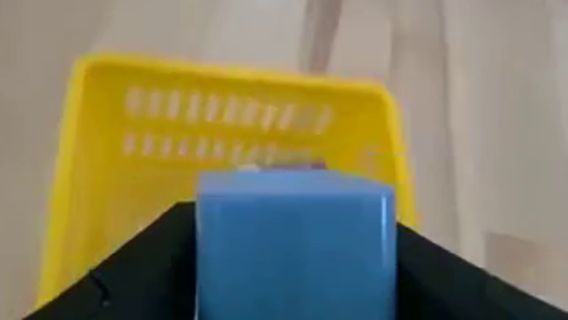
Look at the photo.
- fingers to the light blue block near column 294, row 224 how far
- approx. 0.033 m
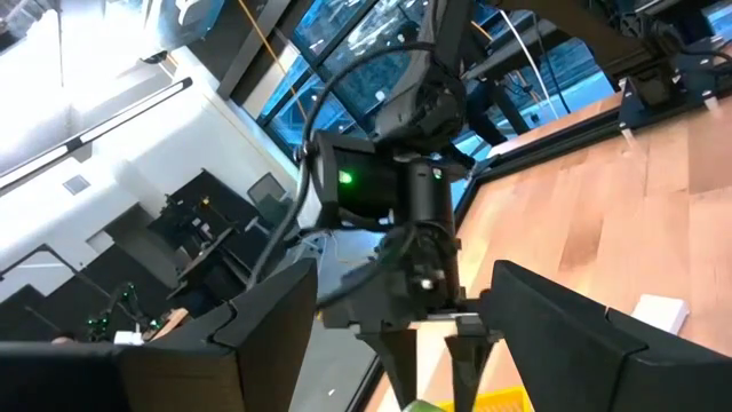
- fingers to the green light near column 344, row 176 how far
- approx. 0.160 m
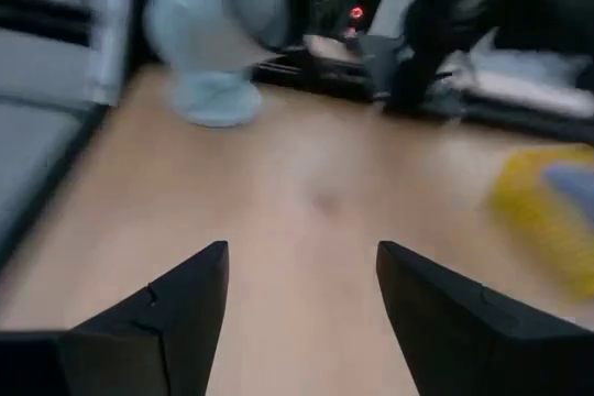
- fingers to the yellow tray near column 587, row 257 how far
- approx. 0.331 m
